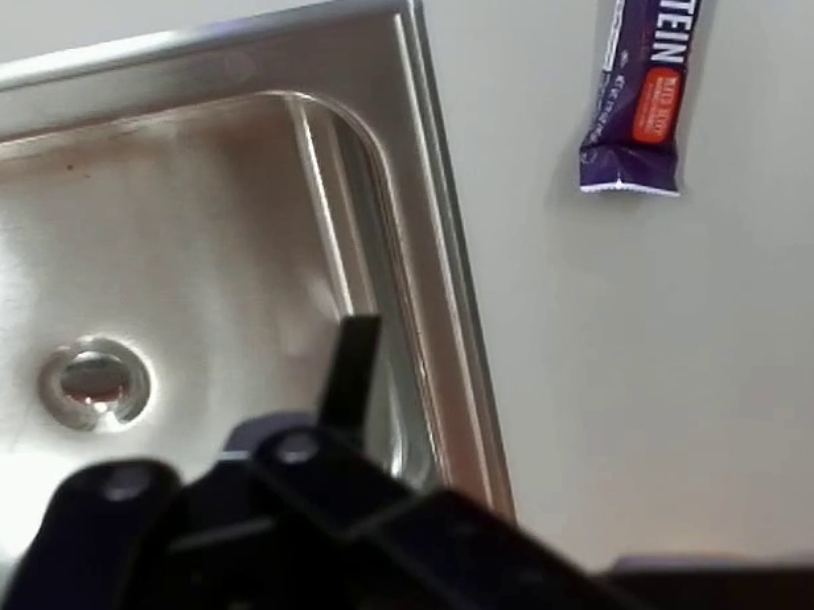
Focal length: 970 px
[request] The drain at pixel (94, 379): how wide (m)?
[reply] 0.062
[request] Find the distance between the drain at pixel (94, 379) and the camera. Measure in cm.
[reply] 57.2
